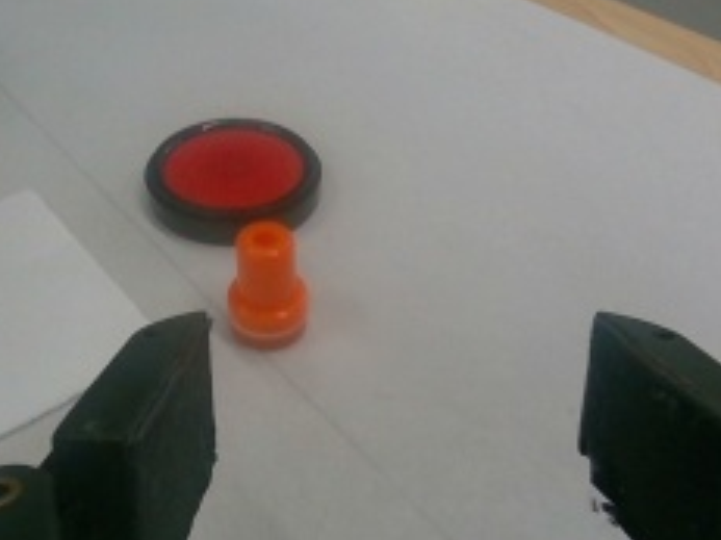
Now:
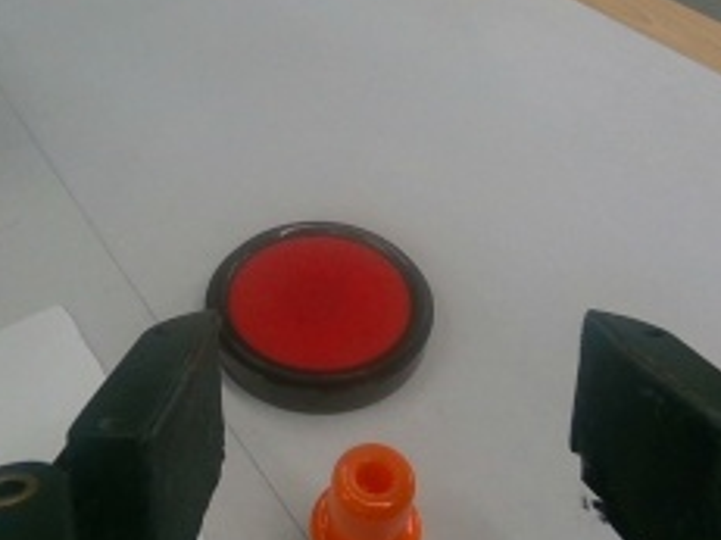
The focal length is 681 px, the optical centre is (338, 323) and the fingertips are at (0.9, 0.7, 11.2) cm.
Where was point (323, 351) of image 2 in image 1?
[236, 198]
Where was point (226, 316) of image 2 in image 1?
[160, 180]
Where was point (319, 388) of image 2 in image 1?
[234, 221]
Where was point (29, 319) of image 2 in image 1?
[7, 199]
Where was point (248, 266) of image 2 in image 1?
[178, 151]
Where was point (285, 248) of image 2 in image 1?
[208, 138]
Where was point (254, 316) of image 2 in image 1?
[183, 180]
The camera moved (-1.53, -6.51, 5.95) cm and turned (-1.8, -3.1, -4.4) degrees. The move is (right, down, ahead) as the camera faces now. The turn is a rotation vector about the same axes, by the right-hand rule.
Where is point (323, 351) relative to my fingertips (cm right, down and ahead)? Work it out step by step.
Match in image 1: (236, 198)
Lens distortion: small
Without the rotation = (236, 198) rotated by (1.8, 3.1, 4.4) degrees = (284, 171)
Disparity in y = 171 - 351 = -180 px
Pixels from centre = 171 - 323 = -152 px
Depth = (focal length * move down - pixels from centre * move ahead) / disparity = (681 * (-6.51) - (-152) * 5.95) / (-180) = (-4433.31 - (-904.4)) / (-180) = -3528.91 / (-180) = 19.6 cm
Right of the camera = (x - centre x) * depth / focal length = (323 - 338) * 19.6 / 681 = -0.4 cm
Down from the camera = (y - centre y) * depth / focal length = (351 - 323) * 19.6 / 681 = 0.8 cm
Offset = (right, down, depth) - fingertips = (-0.4, 0.8, 19.6) - (0.9, 0.7, 11.2) = (-1.3, 0.1, 8.4) cm
If I closed now, would that point be between the fingertips? no
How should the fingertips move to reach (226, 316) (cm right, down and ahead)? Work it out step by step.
Match in image 1: (160, 180)
Lens distortion: small
Without the rotation = (160, 180) rotated by (1.8, 3.1, 4.4) degrees = (210, 148)
Disparity in y = 148 - 316 = -168 px
Pixels from centre = 148 - 323 = -175 px
Depth = (focal length * move down - pixels from centre * move ahead) / disparity = (681 * (-6.51) - (-175) * 5.95) / (-168) = (-4433.31 - (-1041.25)) / (-168) = -3392.06 / (-168) = 20.2 cm
Right of the camera = (x - centre x) * depth / focal length = (226 - 338) * 20.2 / 681 = -3.3 cm
Down from the camera = (y - centre y) * depth / focal length = (316 - 323) * 20.2 / 681 = -0.2 cm
Offset = (right, down, depth) - fingertips = (-3.3, -0.2, 20.2) - (0.9, 0.7, 11.2) = (-4.2, -0.9, 9.0) cm
If I closed now, would that point be between the fingertips? no
